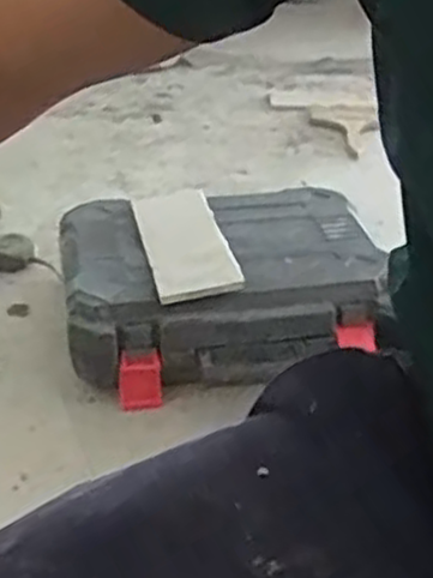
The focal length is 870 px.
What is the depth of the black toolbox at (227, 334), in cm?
111.2
